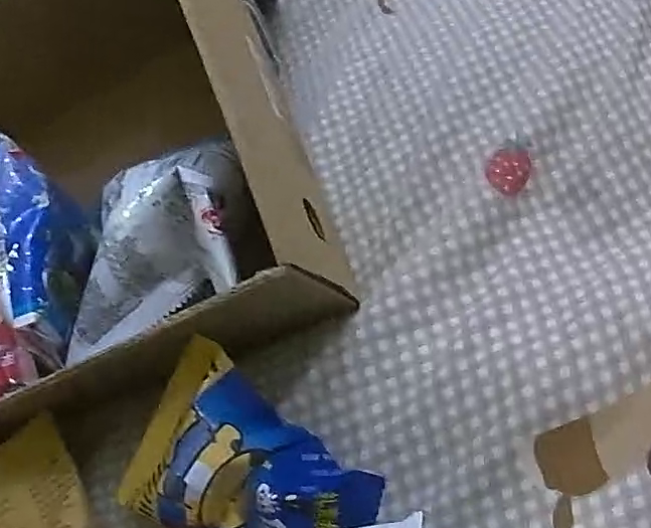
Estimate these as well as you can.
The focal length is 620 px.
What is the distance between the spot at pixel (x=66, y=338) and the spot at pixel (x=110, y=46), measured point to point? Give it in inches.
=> 6.4 in
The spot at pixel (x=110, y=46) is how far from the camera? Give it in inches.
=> 11.9 in
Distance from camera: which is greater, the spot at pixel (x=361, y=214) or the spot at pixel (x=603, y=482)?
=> the spot at pixel (x=361, y=214)
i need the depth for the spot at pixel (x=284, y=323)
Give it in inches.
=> 9.2 in
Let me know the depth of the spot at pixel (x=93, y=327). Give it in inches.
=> 9.4 in
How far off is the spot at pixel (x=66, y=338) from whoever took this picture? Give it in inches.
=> 9.3 in
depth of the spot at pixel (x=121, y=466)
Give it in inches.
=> 9.8 in
